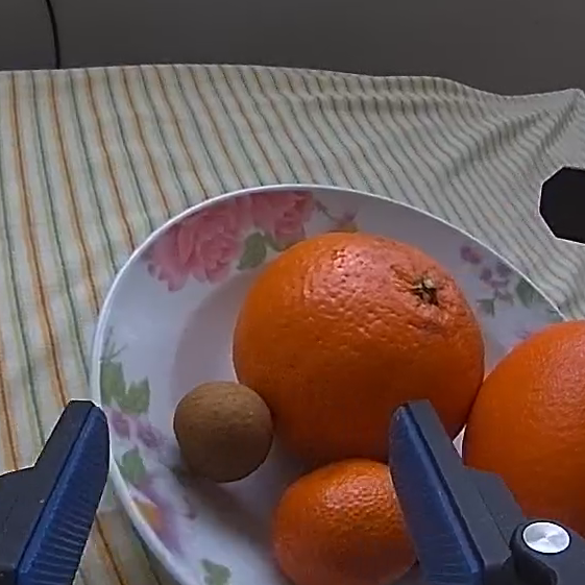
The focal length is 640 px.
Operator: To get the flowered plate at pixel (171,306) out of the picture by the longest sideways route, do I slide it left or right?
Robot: right
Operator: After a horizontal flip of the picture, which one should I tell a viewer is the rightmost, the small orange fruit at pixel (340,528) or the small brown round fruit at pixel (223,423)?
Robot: the small brown round fruit
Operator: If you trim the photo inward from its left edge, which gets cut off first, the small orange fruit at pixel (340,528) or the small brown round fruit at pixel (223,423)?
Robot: the small brown round fruit
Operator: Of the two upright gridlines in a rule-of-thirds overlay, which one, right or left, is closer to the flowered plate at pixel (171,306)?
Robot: left
